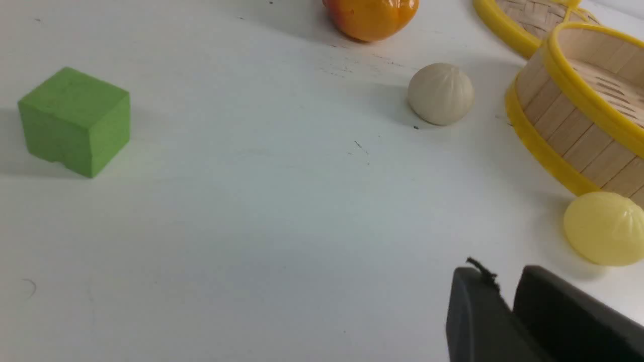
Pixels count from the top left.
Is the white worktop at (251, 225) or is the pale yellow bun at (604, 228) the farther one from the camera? pale yellow bun
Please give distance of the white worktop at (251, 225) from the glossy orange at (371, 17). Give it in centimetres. 22.4
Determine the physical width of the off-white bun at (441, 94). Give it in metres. 0.047
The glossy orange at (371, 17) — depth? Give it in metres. 0.376
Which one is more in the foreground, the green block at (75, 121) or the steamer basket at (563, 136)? green block
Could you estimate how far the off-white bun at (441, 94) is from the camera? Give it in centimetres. 33.9
